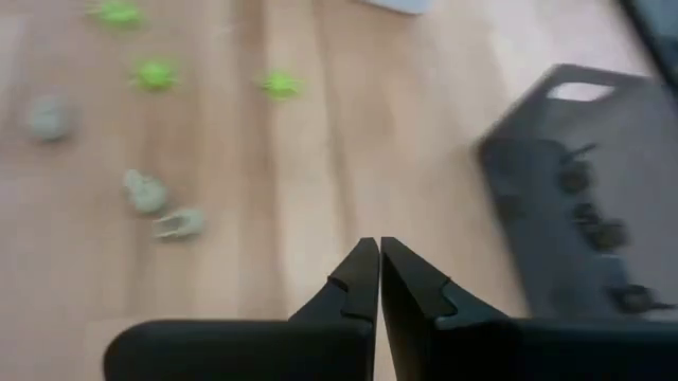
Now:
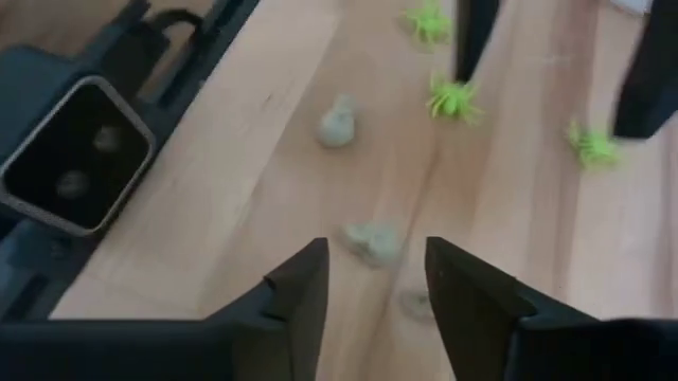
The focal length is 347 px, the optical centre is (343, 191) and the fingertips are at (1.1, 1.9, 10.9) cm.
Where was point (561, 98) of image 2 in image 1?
[246, 56]
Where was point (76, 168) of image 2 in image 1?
out of view
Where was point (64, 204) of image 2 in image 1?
out of view
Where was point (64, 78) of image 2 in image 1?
out of view
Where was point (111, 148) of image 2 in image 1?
out of view
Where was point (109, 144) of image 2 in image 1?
out of view
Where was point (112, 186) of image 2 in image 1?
out of view
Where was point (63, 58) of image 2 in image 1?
out of view
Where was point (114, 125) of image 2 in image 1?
out of view
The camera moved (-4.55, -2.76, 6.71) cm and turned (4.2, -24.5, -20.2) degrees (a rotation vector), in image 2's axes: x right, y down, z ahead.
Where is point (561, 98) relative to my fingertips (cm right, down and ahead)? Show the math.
Same point in image 1: (246, 56)
Lens distortion: small
Without the rotation = (246, 56) rotated by (-4.2, 24.5, 20.2) degrees = (442, 86)
Parallax in x = 442 - 561 = -119 px
Pixels from centre = 442 - 343 = 99 px
Depth = (focal length * move right - pixels from centre * move ahead) / parallax = (347 * (-4.55) - 99 * 6.71) / (-119) = (-1578.85 - 664.29) / (-119) = -2243.14 / (-119) = 18.8 cm
Right of the camera: about 12.0 cm
Down from the camera: about -5.1 cm
From the fingertips = (right, down, depth) - fingertips = (12.0, -5.1, 18.8) - (1.1, 1.9, 10.9) = (10.9, -7.0, 7.9) cm
Would the fingertips close on that exact spot? no
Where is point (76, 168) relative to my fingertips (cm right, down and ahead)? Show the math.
Same point in image 1: out of view, so can't triangulate
Depth: about 10.7 cm
Right of the camera = (x - centre x) * depth / focal length = (76 - 343) * 10.7 / 347 = -8.2 cm
Down from the camera = (y - centre y) * depth / focal length = (168 - 191) * 10.7 / 347 = -0.7 cm
From the fingertips = (right, down, depth) - fingertips = (-8.2, -0.7, 10.7) - (1.1, 1.9, 10.9) = (-9.3, -2.6, -0.2) cm
Would the fingertips close on that exact spot? no
